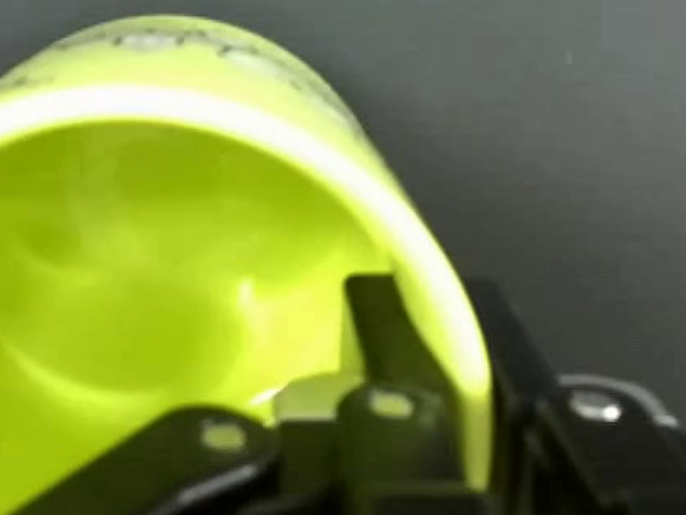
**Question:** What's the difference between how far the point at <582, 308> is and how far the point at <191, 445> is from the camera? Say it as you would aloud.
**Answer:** Six inches.

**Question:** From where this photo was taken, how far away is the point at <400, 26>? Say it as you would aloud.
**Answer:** Nine inches.

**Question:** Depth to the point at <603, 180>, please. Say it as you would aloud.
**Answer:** Ten inches.

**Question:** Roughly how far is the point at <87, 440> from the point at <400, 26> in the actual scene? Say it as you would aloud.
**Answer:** Four inches.

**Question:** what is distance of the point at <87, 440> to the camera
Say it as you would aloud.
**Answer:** Eight inches.

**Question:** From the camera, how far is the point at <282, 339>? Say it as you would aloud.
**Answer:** Nine inches.

